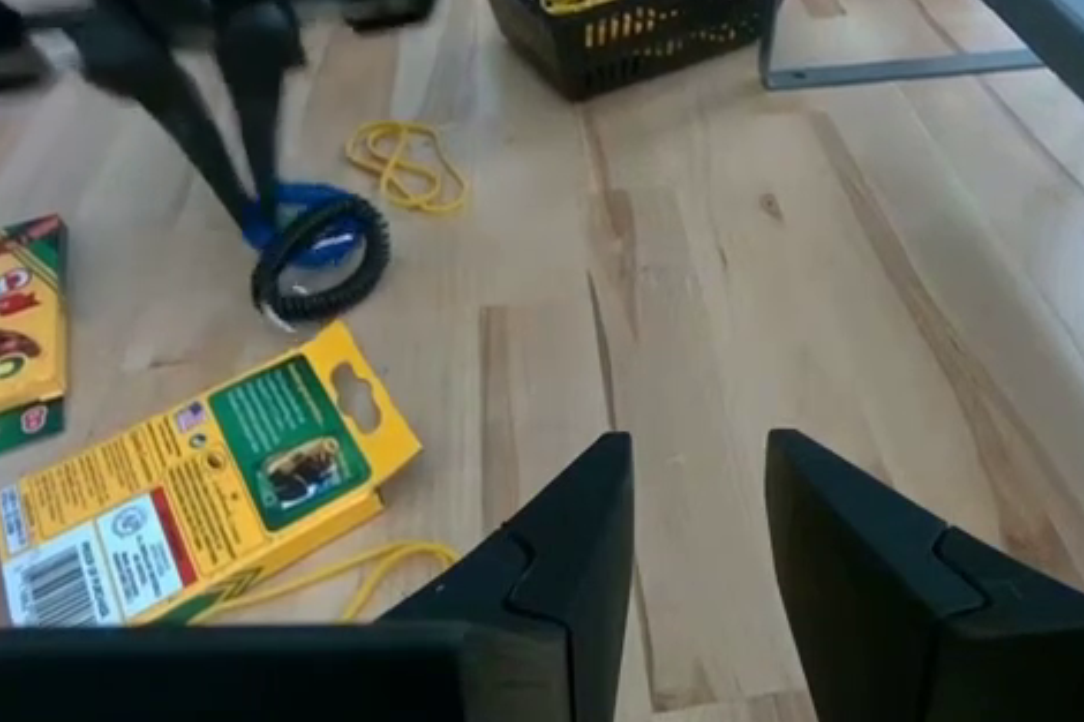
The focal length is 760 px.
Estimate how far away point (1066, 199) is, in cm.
33.3
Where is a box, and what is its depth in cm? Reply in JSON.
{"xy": [153, 524], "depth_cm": 21.9}
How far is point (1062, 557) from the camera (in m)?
0.223
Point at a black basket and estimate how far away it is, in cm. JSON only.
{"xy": [686, 17], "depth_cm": 37.8}
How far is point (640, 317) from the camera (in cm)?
28.8
